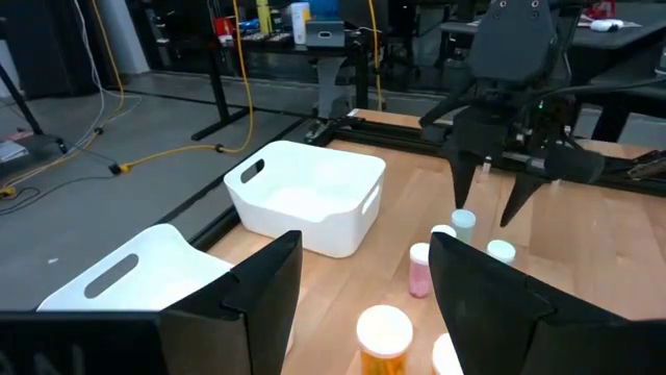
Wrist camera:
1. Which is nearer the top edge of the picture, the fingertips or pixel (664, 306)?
The fingertips are closer to the top edge than pixel (664, 306).
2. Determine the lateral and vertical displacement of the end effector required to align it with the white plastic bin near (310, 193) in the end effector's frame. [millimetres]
The alignment correction needed for the white plastic bin near (310, 193) in gripper coordinates is 54 millimetres to the left and 136 millimetres down.
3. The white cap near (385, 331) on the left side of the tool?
No
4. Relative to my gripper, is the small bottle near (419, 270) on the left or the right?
Going by the photo, right.
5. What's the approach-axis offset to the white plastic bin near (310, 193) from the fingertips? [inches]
The white plastic bin near (310, 193) is 16.6 inches ahead.
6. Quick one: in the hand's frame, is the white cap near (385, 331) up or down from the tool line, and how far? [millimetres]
For the arm to point straight at the white cap near (385, 331), its up/down shift in the end effector's frame is 147 millimetres down.
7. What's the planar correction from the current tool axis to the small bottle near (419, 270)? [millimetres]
Aligning the claw with the small bottle near (419, 270) in the tool frame takes 77 millimetres to the right and 143 millimetres down.
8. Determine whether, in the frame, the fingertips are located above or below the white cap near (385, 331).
In the frame, the fingertips are above the white cap near (385, 331).
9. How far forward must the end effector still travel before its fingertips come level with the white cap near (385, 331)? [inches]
Roughly 4.8 inches.
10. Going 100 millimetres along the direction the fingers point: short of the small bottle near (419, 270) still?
Yes
